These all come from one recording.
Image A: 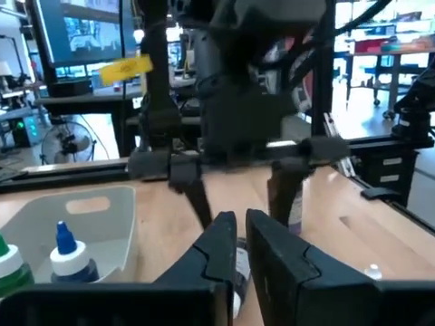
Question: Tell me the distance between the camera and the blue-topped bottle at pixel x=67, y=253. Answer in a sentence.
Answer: The picture puts the blue-topped bottle at pixel x=67, y=253 at a depth of 0.224 metres.

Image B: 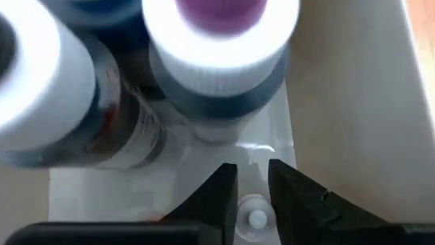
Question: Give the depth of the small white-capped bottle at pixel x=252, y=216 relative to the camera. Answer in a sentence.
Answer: Seen from the camera, the small white-capped bottle at pixel x=252, y=216 lies at a depth of 0.095 metres.

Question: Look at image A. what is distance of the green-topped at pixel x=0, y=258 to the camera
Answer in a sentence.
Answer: The z-distance from the camera to the green-topped at pixel x=0, y=258 is 0.223 metres.

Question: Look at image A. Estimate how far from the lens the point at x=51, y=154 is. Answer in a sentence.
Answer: The point at x=51, y=154 lies at roughly 2.899 metres from the camera.

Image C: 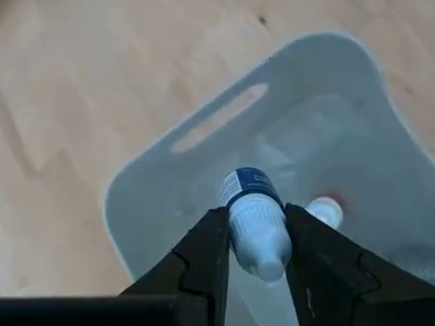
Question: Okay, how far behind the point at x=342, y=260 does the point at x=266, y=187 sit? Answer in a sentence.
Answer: From the camera, the point at x=266, y=187 is more distant than the point at x=342, y=260 by 0.037 metres.

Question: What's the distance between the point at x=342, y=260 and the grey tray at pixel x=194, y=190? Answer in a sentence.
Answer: The distance separating the point at x=342, y=260 and the grey tray at pixel x=194, y=190 is roughly 0.178 metres.

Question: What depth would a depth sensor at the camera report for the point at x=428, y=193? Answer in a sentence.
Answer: The range from the camera to the point at x=428, y=193 is 0.194 metres.

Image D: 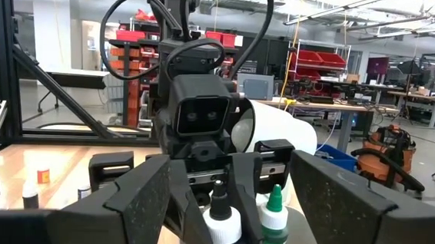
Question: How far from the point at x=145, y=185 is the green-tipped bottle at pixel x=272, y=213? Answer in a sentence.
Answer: distance from the green-tipped bottle at pixel x=272, y=213 to the point at x=145, y=185 is roughly 0.189 metres

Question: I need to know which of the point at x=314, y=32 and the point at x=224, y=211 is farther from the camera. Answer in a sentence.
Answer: Of the point at x=314, y=32 and the point at x=224, y=211, the one farther from the camera is the point at x=314, y=32.

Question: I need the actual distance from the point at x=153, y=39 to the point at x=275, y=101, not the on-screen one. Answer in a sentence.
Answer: The direct distance between the point at x=153, y=39 and the point at x=275, y=101 works out to 1.273 metres.

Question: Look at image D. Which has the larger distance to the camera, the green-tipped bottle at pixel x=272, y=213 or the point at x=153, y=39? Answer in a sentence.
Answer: Between the green-tipped bottle at pixel x=272, y=213 and the point at x=153, y=39, the greater distance from the camera belongs to the point at x=153, y=39.

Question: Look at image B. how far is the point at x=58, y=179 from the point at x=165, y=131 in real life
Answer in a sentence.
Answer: The vector from the point at x=165, y=131 to the point at x=58, y=179 has a length of 0.057 metres.

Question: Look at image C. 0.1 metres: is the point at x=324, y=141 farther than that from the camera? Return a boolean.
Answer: True

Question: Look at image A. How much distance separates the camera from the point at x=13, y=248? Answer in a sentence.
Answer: The camera sees the point at x=13, y=248 at a depth of 0.237 metres.

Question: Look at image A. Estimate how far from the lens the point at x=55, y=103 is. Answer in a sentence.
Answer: The z-distance from the camera to the point at x=55, y=103 is 1.052 metres.

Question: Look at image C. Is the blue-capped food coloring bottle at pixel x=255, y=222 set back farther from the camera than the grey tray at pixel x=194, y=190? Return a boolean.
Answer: False

